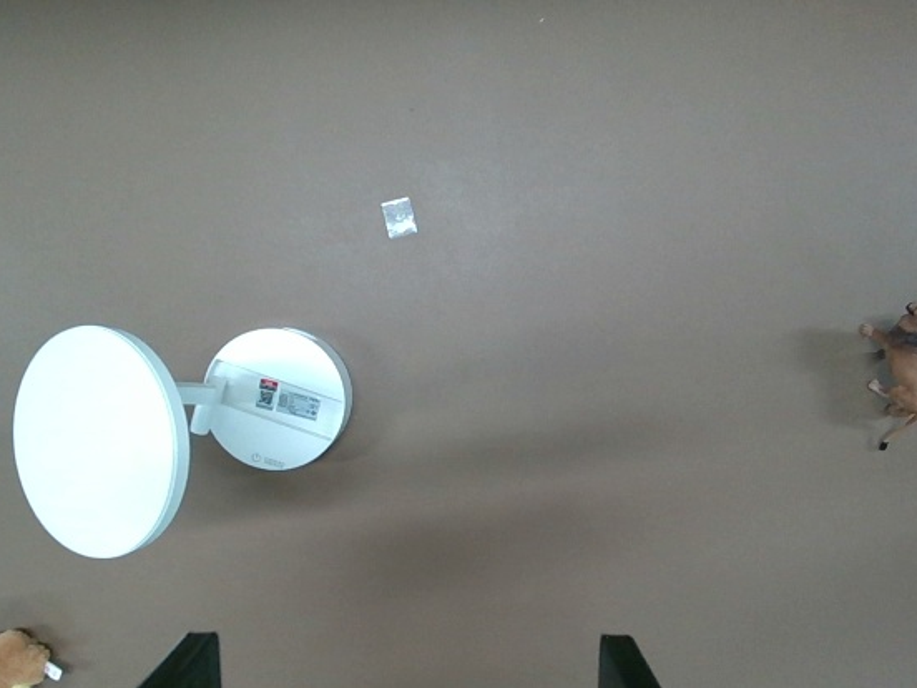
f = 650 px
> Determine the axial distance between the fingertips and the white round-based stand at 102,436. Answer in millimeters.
157 mm
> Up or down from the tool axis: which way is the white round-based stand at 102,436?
up
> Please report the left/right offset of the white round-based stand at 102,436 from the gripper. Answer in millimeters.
164 mm left
